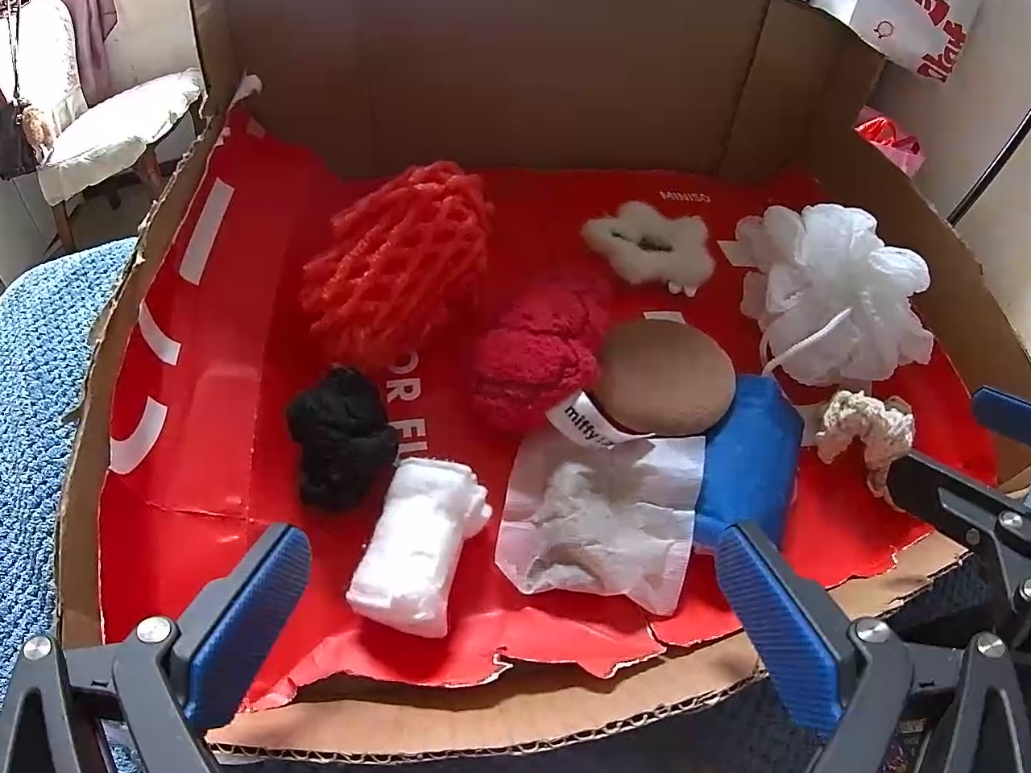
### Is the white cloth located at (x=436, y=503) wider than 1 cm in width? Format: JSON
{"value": true}

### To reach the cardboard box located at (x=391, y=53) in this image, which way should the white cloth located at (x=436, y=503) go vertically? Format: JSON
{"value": "up"}

